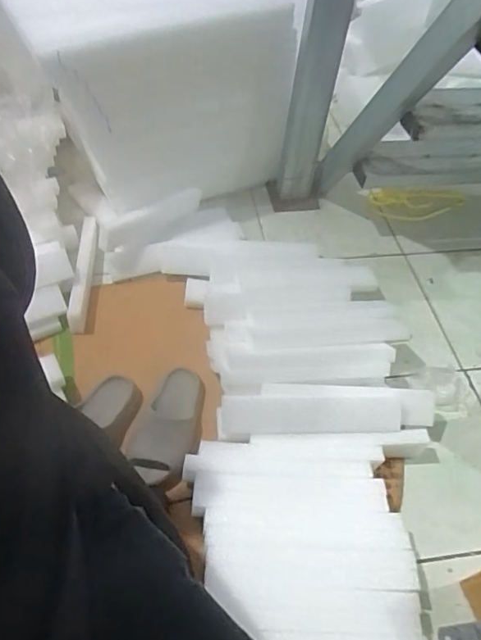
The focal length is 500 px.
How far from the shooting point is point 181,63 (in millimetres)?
1177

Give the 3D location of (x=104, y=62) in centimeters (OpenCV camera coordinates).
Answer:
(-29.7, -56.3, 107.8)

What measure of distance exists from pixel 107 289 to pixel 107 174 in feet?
1.023

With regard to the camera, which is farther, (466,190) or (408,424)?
(466,190)

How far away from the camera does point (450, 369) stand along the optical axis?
127.8 centimetres

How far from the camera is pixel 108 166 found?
4.275 ft

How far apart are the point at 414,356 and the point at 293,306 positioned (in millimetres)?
330

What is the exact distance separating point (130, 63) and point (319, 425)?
904 mm

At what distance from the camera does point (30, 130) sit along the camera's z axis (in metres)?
1.241

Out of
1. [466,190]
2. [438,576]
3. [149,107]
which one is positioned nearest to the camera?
[438,576]

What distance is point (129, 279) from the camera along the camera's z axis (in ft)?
4.516

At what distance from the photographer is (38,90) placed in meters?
1.292

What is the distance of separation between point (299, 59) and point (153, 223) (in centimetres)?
58.7

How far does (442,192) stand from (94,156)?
1145 millimetres

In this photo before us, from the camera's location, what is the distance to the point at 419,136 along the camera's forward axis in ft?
3.645

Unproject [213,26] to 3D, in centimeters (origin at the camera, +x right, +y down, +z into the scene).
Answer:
(-6.2, -66.3, 112.6)

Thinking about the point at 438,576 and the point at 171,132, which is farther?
the point at 171,132

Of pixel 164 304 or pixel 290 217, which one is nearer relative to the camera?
pixel 164 304

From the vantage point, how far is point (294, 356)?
1.119 m

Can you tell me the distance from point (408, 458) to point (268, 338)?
0.405 m

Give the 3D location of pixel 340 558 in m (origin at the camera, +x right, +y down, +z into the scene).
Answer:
(0.177, 0.428, 0.918)

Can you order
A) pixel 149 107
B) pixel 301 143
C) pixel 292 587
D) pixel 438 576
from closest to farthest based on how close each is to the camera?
pixel 292 587, pixel 438 576, pixel 149 107, pixel 301 143

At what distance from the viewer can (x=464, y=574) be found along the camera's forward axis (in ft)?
3.285
